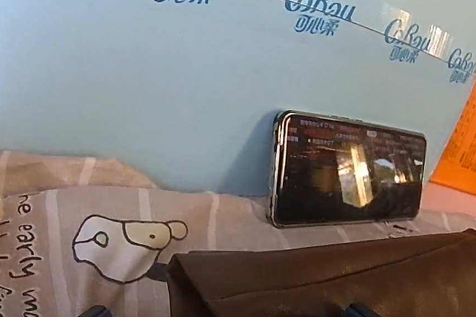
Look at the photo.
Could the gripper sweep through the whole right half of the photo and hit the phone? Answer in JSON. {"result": "yes"}
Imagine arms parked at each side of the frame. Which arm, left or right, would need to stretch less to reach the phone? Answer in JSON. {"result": "right"}
